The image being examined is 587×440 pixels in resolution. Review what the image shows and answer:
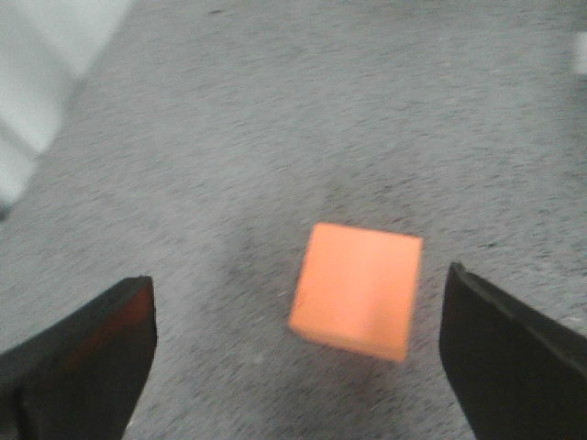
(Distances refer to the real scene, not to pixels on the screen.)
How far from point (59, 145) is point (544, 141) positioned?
1.369 feet

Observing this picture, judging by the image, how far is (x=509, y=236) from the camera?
294 mm

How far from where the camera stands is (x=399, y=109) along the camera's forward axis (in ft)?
1.169

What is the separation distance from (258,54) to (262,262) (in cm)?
20.4

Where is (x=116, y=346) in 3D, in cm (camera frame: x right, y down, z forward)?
(-3.4, 2.8, 8.7)

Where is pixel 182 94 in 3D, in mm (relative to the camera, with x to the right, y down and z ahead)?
(-106, -99, 424)

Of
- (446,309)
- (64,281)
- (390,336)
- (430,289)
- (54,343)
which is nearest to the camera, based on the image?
(54,343)

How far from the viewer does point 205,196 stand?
367 millimetres

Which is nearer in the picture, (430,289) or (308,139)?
(430,289)

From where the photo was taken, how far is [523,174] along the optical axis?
0.309m

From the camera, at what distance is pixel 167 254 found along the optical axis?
0.353 metres

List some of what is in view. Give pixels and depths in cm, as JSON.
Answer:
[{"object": "orange cube", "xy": [358, 289], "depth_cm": 24.3}]

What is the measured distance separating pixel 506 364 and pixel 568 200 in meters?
0.255

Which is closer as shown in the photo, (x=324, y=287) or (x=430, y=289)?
(x=324, y=287)

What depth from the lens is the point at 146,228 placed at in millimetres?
368

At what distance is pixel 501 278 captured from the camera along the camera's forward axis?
284mm

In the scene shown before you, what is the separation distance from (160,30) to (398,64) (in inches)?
10.01

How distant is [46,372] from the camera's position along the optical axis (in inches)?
2.59
